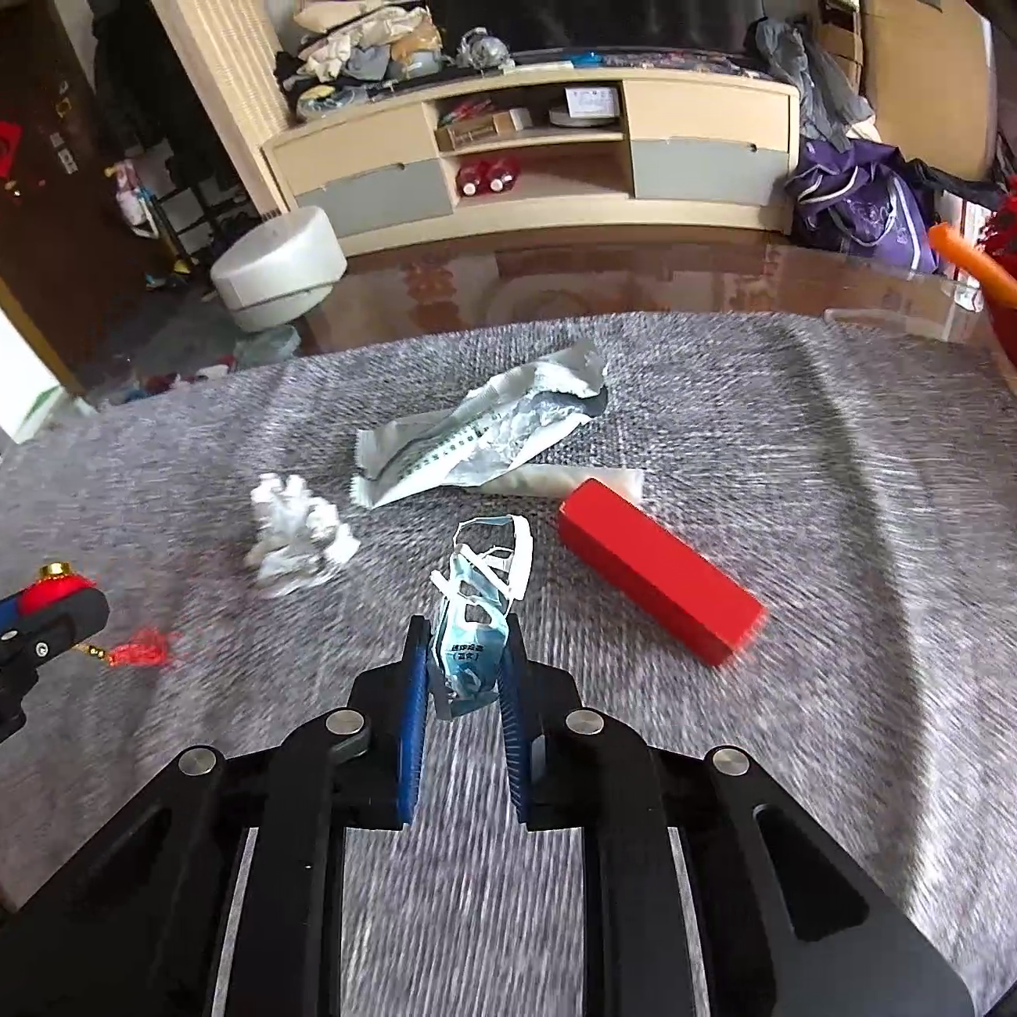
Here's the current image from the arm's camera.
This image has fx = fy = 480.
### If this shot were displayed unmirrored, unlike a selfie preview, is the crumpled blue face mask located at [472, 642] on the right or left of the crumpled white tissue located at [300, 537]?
Right.

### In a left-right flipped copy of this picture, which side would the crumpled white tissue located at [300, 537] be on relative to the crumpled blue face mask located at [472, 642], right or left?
Right.

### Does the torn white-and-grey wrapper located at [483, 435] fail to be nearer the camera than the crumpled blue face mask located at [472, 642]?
Yes.

